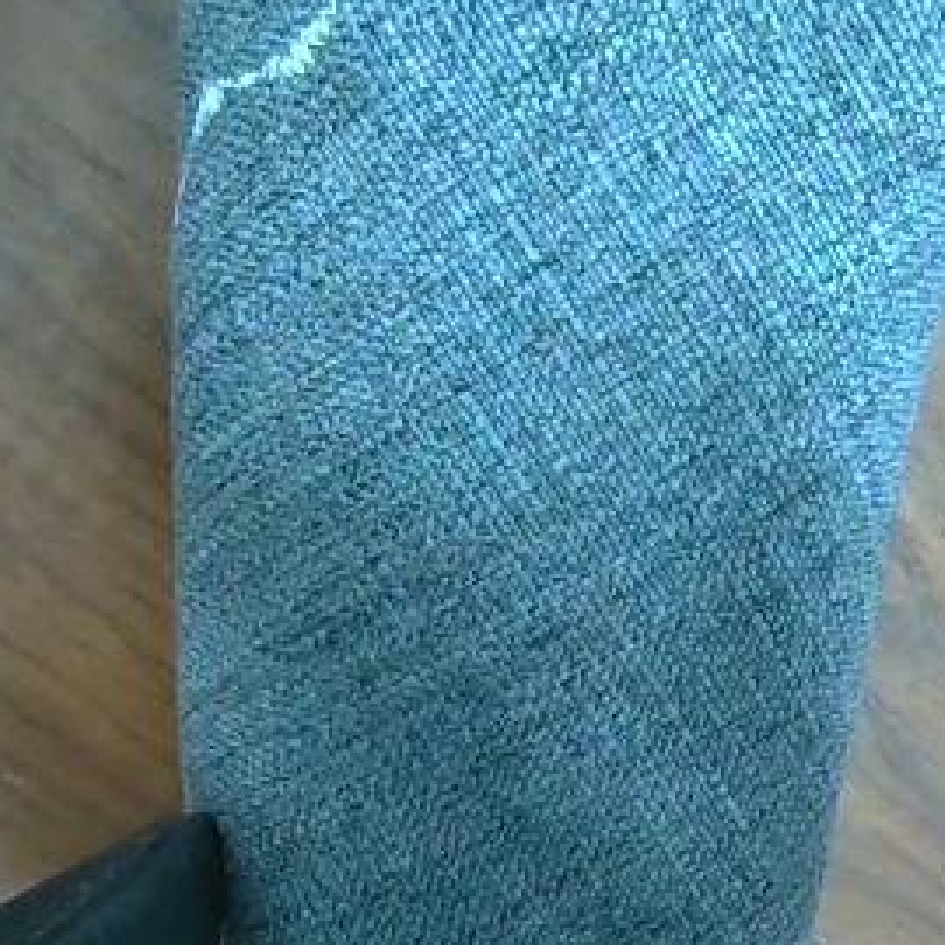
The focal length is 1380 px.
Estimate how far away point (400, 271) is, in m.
0.115
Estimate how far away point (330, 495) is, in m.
0.122
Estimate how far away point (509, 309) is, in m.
0.116
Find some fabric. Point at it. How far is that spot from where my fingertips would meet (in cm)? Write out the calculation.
Where the fingertips would meet: at (589, 842), depth ~ 14.9 cm
Fabric: at (586, 120), depth ~ 11.1 cm
Ahead = object depth - fingertip depth = 11.1 - 14.9 = -3.8 cm
Right of the fingertips ~ 0.0 cm
Down from the fingertips ~ -6.3 cm
Total distance = sqrt(ahead**2 + right**2 + down**2) = sqrt((-3.8)**2 + 0.0**2 + (-6.3)**2) = 7.4 cm
